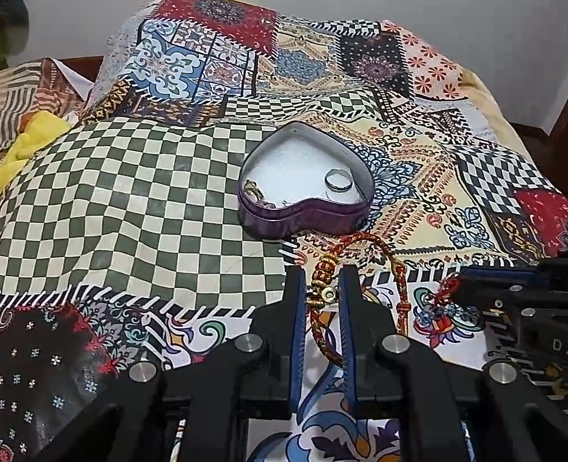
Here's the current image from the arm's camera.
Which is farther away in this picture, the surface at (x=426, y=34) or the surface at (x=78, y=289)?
the surface at (x=426, y=34)

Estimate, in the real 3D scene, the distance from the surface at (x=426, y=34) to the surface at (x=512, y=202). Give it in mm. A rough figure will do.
1395 millimetres

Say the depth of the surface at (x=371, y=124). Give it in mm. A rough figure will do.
369 millimetres

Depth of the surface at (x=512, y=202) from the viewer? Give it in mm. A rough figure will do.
313 millimetres

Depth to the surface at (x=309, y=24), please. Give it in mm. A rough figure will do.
657 millimetres

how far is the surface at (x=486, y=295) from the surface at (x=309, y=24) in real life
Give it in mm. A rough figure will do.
694 millimetres

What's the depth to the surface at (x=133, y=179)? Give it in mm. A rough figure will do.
252 millimetres

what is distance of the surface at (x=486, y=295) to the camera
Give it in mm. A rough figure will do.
162 millimetres

